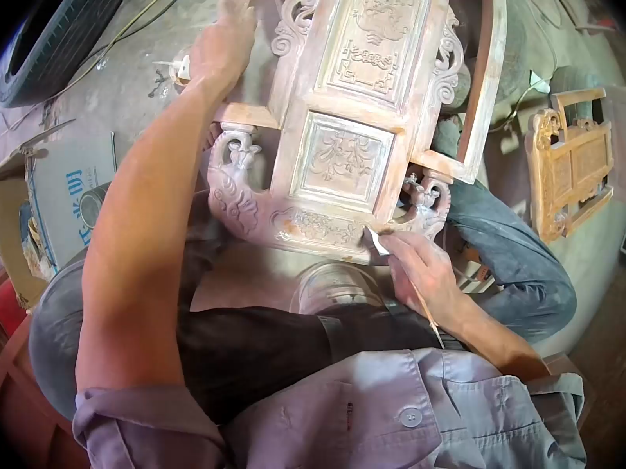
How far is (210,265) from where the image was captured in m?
0.317

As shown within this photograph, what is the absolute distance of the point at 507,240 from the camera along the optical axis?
332mm

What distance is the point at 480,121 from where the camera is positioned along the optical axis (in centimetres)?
27.2

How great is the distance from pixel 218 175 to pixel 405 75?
289 millimetres

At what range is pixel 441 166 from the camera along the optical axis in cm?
30.2

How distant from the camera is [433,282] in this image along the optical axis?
9.86 inches

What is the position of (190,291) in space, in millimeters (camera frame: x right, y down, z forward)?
(-147, 67, 254)

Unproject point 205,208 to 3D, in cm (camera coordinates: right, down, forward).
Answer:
(-15.9, -3.9, 32.8)

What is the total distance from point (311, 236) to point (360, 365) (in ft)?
0.630

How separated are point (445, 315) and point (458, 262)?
431 millimetres

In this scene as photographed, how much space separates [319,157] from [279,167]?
0.178 ft

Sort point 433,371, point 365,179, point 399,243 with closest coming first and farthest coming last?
point 433,371 → point 399,243 → point 365,179

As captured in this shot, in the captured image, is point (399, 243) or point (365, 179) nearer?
point (399, 243)

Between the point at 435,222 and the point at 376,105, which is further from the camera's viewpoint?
the point at 435,222

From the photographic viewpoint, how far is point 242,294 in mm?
626

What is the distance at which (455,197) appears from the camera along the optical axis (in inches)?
16.00

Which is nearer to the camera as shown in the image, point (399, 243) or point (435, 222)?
point (399, 243)

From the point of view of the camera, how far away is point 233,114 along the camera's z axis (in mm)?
272

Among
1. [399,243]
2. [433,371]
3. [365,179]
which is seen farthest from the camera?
[365,179]

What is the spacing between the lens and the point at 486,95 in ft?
0.828

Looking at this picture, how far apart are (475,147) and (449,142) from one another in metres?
0.134

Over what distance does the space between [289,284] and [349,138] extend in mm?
408

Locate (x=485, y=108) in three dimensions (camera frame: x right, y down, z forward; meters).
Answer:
(0.264, -0.198, 0.262)
